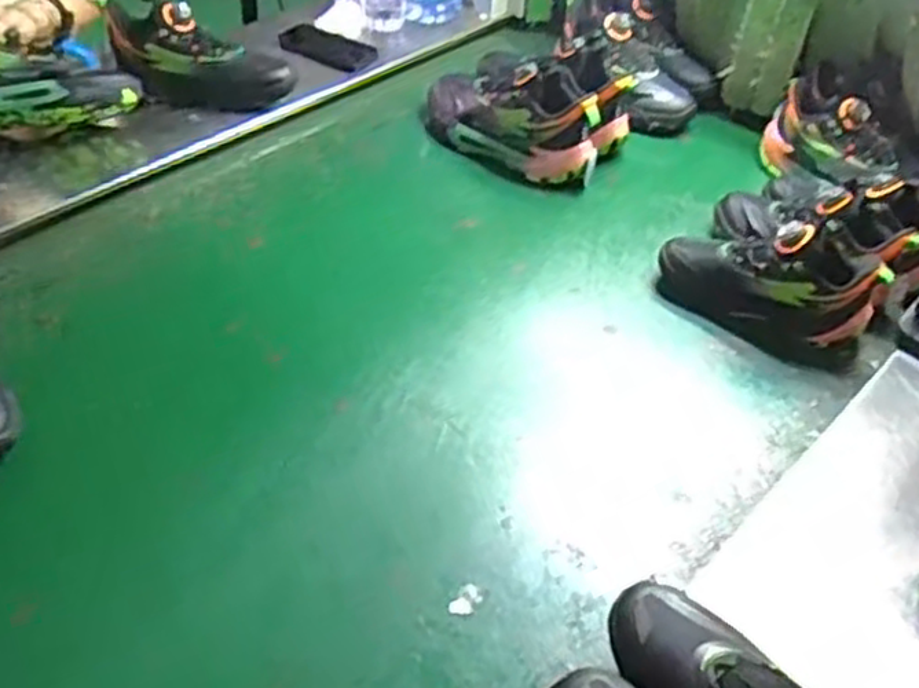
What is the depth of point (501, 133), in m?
1.22
